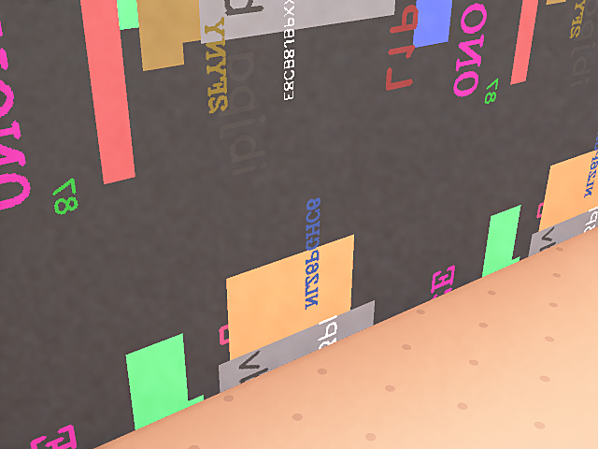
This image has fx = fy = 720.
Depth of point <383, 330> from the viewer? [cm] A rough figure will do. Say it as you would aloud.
Twenty-two centimetres.
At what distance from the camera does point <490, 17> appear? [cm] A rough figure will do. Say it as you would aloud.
Twenty centimetres.
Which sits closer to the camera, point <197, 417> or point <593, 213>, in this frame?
Point <197, 417>.
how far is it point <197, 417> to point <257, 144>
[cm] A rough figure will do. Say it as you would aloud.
Seven centimetres.
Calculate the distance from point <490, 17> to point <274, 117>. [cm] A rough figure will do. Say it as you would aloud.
Seven centimetres.
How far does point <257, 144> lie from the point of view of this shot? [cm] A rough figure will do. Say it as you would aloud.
Seventeen centimetres.
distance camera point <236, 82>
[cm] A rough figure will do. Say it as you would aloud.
Sixteen centimetres.
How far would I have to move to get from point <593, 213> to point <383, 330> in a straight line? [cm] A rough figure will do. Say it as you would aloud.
Eleven centimetres.
